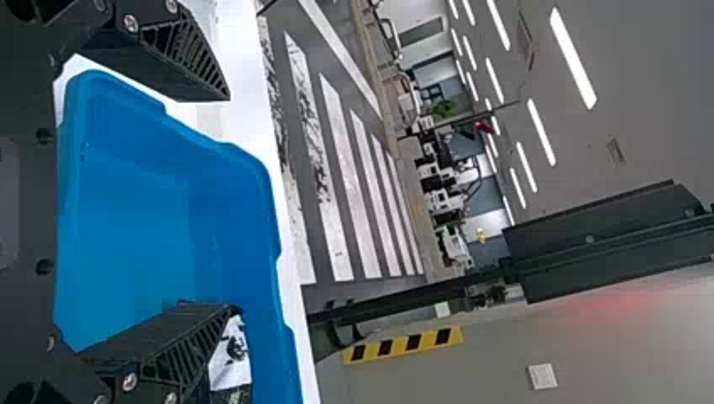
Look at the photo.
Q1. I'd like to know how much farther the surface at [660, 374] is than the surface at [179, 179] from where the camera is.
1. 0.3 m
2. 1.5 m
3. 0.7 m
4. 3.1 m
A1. 2

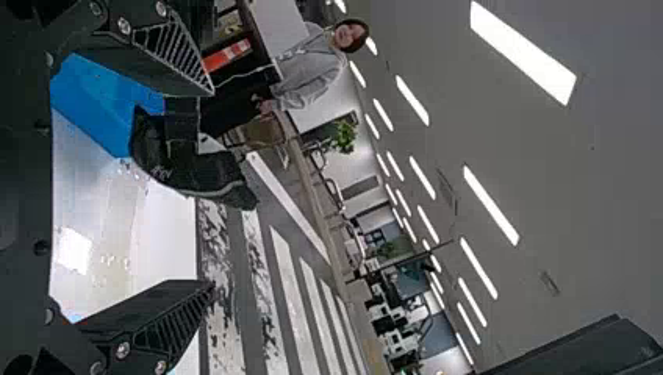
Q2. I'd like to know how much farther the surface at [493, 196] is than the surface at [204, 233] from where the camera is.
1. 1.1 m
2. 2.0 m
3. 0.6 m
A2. 2

